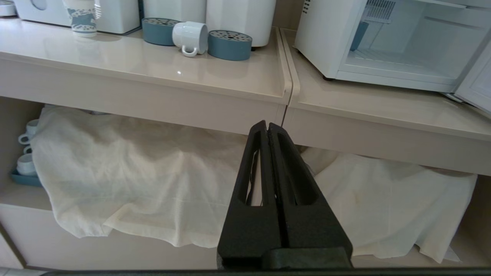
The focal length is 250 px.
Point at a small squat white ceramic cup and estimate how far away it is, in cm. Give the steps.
Location: (26, 169)
Edge pixels: (22, 155), (28, 175)
Span in the image = sqrt((28 - 22)^2 + (175 - 155)^2) = 21 px
Real span ≈ 6.9 cm
Depth = focal length * real span / span in the image = 250 * 6.9 / 21 = 82.1 cm
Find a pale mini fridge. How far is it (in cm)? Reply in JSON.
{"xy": [403, 43], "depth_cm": 78.4}
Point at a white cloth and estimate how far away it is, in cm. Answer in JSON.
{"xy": [137, 174], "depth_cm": 76.1}
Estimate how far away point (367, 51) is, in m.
0.73
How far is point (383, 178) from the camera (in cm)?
72.5
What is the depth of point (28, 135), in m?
0.81
